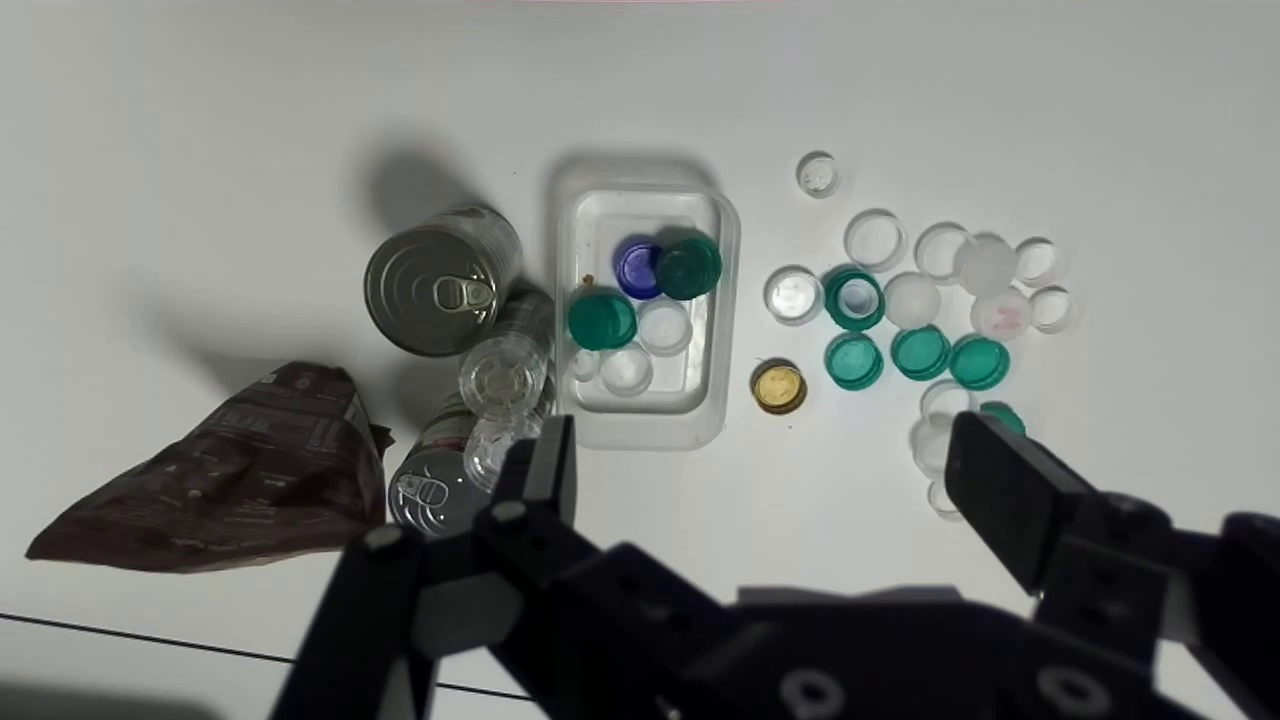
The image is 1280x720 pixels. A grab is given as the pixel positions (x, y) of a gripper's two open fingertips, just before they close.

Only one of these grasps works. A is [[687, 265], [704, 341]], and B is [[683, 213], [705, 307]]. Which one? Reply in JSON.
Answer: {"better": "B", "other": "finger_hits_object"}

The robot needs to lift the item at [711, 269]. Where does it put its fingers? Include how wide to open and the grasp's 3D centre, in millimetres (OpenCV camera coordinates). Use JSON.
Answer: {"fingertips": [[677, 222], [697, 302]], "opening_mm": 58, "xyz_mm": [40, -67, 477]}

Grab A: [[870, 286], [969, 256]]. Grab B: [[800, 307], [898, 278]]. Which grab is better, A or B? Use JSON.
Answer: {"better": "B", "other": "finger_hits_object"}

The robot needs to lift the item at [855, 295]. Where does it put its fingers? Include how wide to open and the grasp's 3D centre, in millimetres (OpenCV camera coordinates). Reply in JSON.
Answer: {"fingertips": [[820, 329], [881, 262]], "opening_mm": 62, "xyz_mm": [158, -45, 488]}

